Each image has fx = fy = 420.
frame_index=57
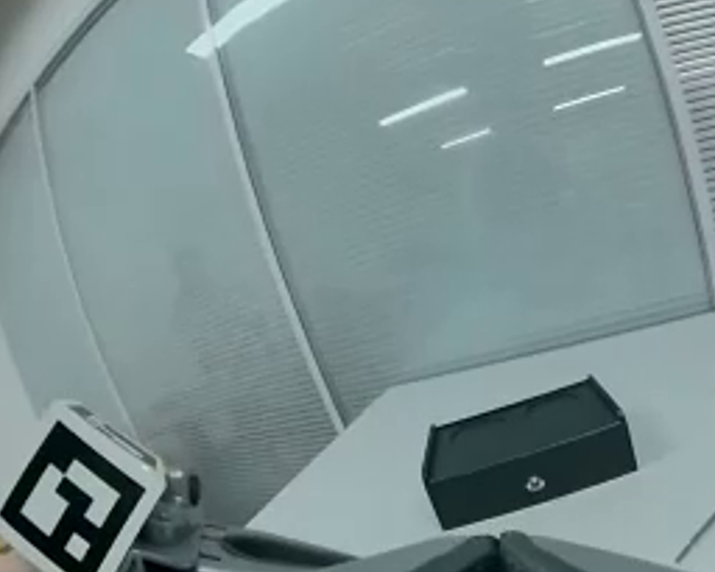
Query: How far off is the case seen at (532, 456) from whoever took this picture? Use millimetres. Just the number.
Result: 412
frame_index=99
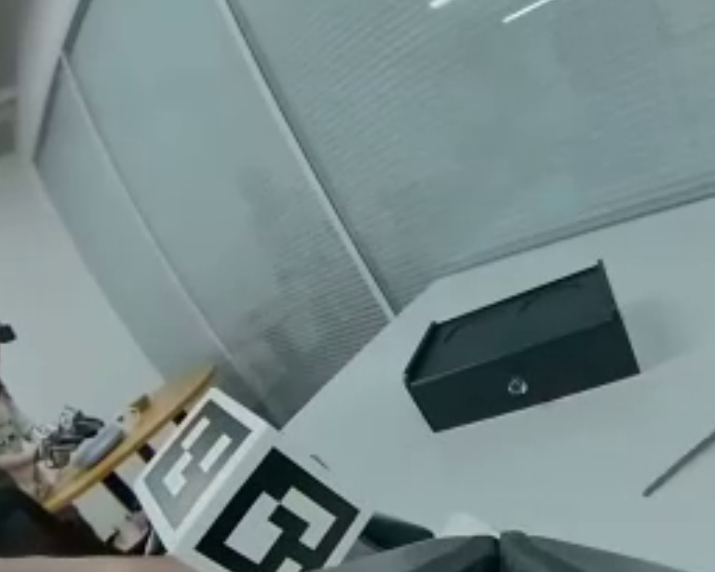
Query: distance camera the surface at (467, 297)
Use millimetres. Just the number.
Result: 873
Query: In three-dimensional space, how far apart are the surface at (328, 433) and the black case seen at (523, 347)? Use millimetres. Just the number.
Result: 364
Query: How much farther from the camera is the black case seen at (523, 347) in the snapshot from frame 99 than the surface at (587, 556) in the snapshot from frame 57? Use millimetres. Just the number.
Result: 319
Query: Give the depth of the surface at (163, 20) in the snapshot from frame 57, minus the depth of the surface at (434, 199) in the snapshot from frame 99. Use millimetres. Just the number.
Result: 300
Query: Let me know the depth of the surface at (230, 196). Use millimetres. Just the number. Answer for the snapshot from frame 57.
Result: 1320
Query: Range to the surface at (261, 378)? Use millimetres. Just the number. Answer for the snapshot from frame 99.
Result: 2007
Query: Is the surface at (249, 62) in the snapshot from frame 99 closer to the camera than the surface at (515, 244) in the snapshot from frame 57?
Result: No.
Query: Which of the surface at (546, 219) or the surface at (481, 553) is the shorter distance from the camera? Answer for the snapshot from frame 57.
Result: surface at (481, 553)
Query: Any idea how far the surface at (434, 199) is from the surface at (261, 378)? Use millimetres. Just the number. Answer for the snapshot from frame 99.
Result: 1308
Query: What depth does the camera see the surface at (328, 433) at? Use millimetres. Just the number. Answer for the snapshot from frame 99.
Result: 639
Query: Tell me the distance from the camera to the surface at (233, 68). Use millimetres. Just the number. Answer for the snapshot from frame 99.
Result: 1272
